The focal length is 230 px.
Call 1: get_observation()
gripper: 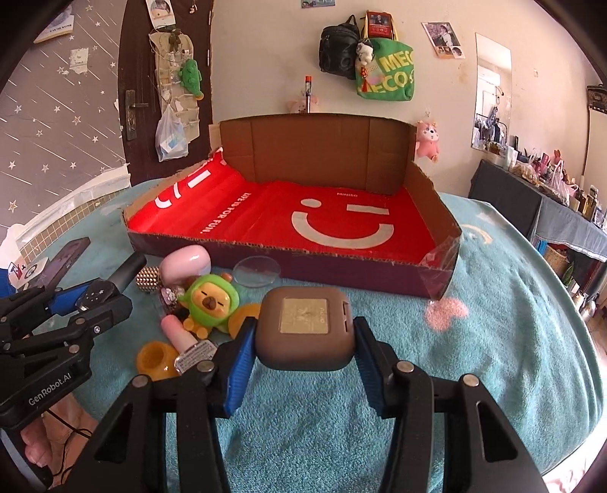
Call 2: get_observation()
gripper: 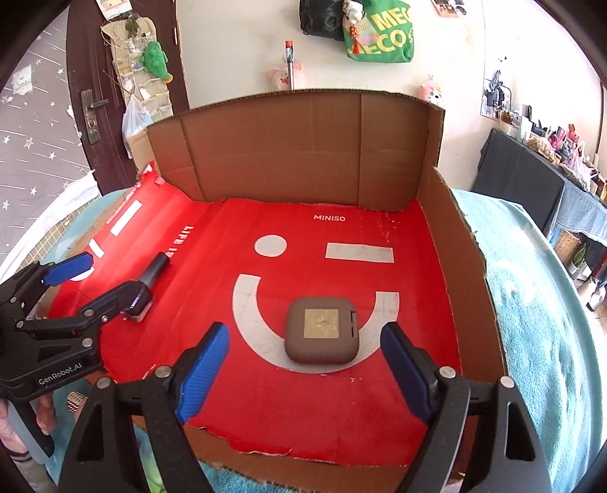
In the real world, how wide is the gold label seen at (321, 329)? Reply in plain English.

The estimated width of the gold label seen at (321, 329) is 2.3 cm.

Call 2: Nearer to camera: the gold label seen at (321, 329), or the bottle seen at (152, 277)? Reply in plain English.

Depth-wise, of the gold label seen at (321, 329) and the bottle seen at (152, 277), the nearer is the gold label.

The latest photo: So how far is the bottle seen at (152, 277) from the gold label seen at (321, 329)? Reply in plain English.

Going straight from the bottle seen at (152, 277) to the gold label seen at (321, 329) covers 16.8 cm.

